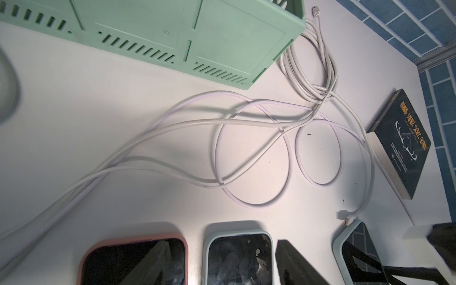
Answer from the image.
Prompt: Sideways distance, fingertips to the pink phone at pixel <149, 259>? Give it in meters. Digits only. Count right as positive.
Response: -0.035

